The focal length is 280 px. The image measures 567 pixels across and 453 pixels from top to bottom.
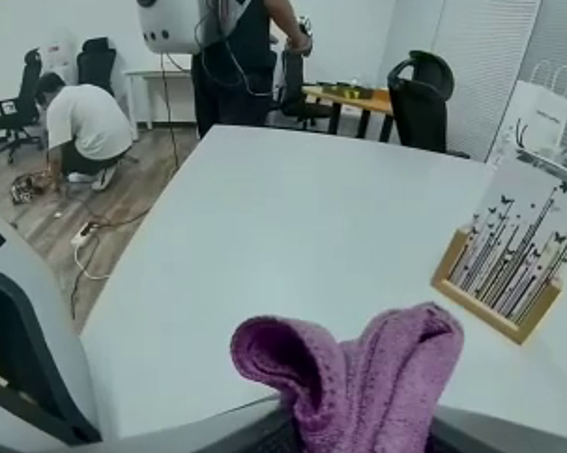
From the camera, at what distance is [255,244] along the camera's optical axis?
27.9 cm

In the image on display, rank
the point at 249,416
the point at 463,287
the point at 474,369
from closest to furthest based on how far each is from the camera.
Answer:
1. the point at 249,416
2. the point at 474,369
3. the point at 463,287

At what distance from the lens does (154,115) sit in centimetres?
363.1

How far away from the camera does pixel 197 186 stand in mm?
388

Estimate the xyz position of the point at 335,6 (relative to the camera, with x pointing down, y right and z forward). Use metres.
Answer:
(-2.628, 0.491, 2.967)

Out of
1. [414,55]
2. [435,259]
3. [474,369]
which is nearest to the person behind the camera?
[474,369]

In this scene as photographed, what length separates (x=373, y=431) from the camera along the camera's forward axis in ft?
0.199

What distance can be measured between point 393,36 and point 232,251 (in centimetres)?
374.6

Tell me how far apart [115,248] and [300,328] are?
5.663ft

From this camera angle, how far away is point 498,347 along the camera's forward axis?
17.2cm

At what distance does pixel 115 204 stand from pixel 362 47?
3146 millimetres

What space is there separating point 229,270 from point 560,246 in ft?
0.907

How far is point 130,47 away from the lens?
3.138 m

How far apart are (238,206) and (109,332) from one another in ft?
0.658

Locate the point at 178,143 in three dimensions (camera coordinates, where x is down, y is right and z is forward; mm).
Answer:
(-937, -1185, 3207)

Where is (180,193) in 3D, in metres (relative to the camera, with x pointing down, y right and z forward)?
(-0.043, -0.131, 0.366)

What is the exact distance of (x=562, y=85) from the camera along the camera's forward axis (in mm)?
923

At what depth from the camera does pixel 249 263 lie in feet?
0.831

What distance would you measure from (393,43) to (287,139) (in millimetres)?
3272

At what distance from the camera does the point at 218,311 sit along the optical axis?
202 mm

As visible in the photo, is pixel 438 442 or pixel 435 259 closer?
pixel 438 442

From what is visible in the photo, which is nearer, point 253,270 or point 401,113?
point 253,270

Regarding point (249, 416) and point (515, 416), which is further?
point (515, 416)
